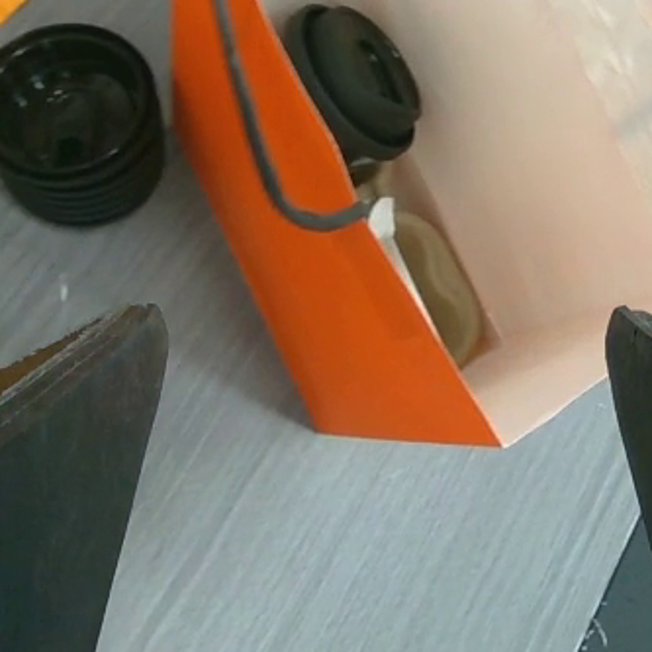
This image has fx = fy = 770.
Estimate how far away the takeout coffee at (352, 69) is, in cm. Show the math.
Physical span: about 8.6 cm
Opposite edges: (318, 4), (398, 155)
Span in the image = sqrt((398 - 318)^2 + (155 - 4)^2) = 171 px
Depth = focal length * physical span / span in the image = 770 * 8.6 / 171 = 38.7 cm
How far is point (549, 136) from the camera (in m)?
0.34
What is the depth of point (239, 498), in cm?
43.5
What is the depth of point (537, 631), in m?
0.46
